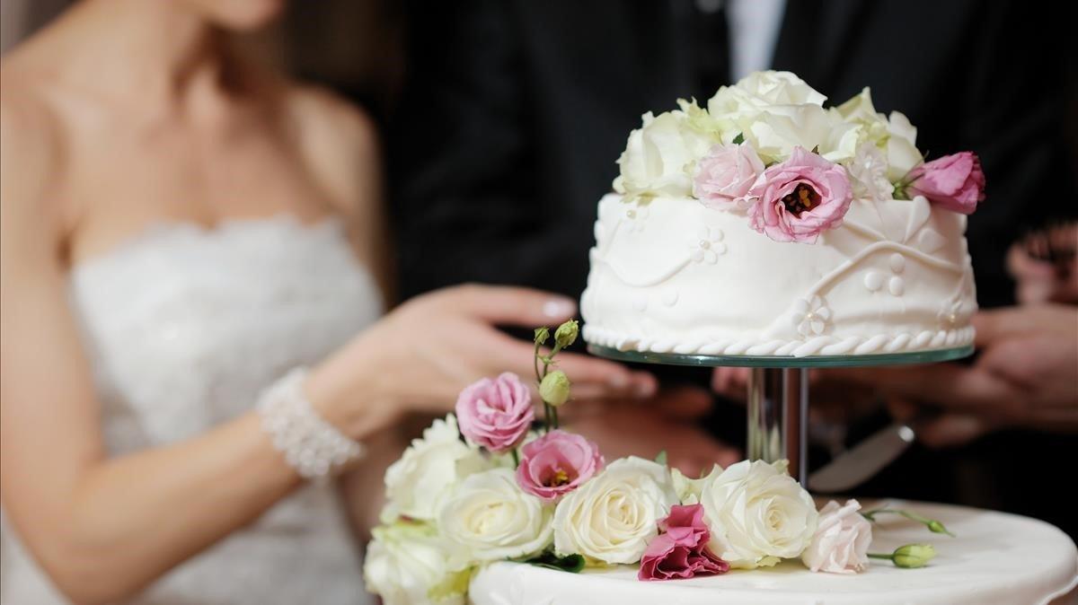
What is the true 3D distance from the flower bouquet on cake seen at (588, 502) to the wedding cake seen at (781, 231)? -> approx. 16.9 centimetres
What is the true 3D distance from the silver cake knife seen at (862, 460) to the pearl bracelet seen at (303, 430)? -> approx. 39.1 centimetres
What is the true 3D distance from the glass cake stand plate seen at (781, 393) to the spot at (198, 293)? -> approx. 47.6 centimetres
What is the true 3D distance from the spot at (435, 345) to the spot at (31, 125)? -> approx. 32.0 centimetres
Hey, which is nearer the camera, the silver cake knife or the wedding cake seen at (781, 231)? -> the wedding cake
Is the spot at (198, 293) more than 50 centimetres from where the picture was taken? True or false? -> true
